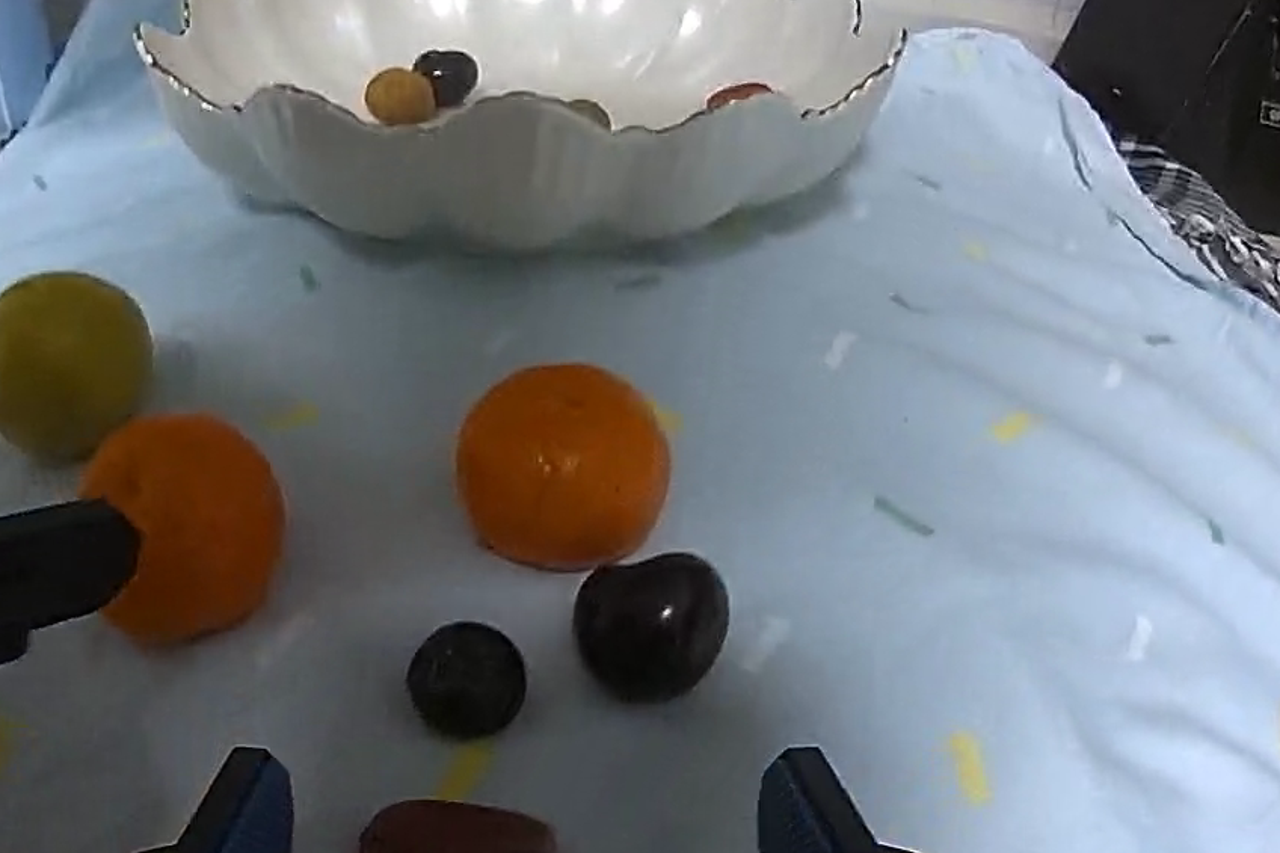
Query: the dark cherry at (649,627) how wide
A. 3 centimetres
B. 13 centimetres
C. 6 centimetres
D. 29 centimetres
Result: A
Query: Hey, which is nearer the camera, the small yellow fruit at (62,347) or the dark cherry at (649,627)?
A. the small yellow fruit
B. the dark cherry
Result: B
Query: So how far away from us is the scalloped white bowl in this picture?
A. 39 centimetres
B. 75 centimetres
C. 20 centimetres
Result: A
